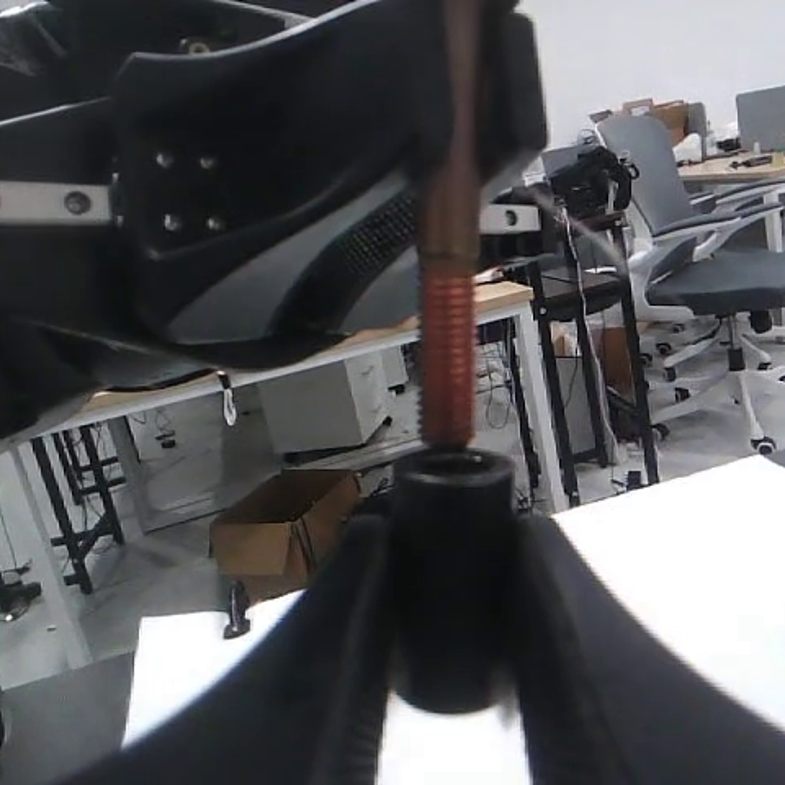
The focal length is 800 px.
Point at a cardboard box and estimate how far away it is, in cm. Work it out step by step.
Position in the image: (280, 532)
Endpoints: (228, 576), (357, 480)
Apparent span = √((357 - 228)² + (576 - 480)²) = 161 px
Real span ≈ 42.6 cm
Distance from the camera = focal length · real span / apparent span = 800 · 42.6 / 161 = 211.7 cm
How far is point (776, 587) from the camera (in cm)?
58.3
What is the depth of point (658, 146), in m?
2.712
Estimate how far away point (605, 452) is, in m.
2.563
